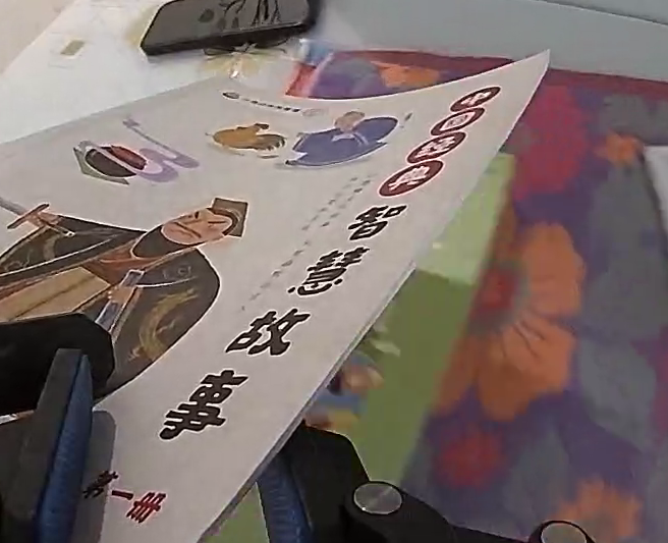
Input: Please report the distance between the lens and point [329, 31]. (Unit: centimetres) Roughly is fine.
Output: Approx. 46 centimetres.
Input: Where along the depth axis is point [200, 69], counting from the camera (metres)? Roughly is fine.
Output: Approx. 0.47 metres.
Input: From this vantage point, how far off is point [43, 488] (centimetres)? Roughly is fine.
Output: Approx. 8 centimetres.
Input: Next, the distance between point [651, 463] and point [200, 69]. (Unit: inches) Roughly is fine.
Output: Approx. 16 inches.
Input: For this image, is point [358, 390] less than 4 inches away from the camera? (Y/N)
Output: N.
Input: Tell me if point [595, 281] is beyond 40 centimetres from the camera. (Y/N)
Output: N.
